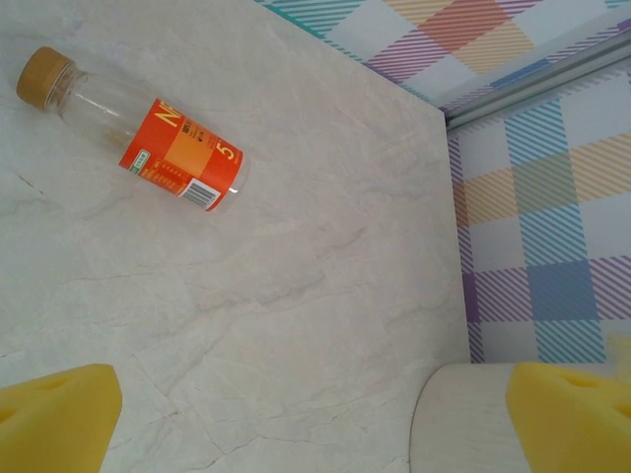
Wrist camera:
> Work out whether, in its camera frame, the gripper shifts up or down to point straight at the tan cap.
up
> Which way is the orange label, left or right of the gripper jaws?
left
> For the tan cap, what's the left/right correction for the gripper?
16.9 cm left
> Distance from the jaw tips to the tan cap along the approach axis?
20.3 cm
